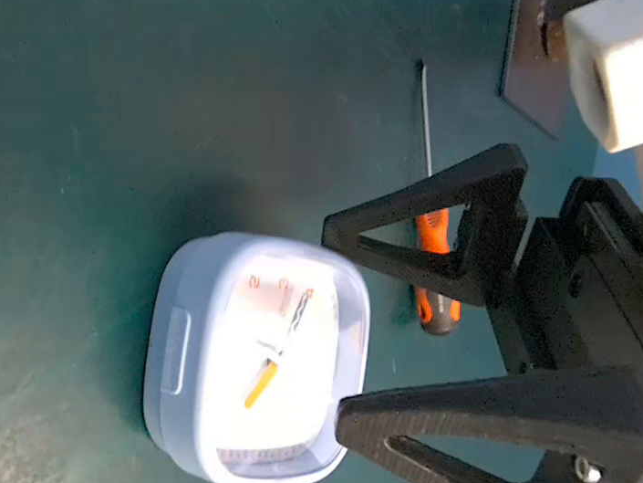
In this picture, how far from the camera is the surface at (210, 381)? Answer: The surface at (210, 381) sits about 21.7 cm away.
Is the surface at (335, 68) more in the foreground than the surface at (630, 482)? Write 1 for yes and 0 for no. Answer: 0
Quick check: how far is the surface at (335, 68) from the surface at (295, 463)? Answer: Around 17.7 cm.
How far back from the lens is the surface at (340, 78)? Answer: Roughly 32.3 cm.
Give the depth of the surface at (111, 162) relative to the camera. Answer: I'd say 20.9 cm.
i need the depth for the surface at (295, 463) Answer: It's about 26.2 cm away.
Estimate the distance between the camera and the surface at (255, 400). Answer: It's about 25.1 cm away.
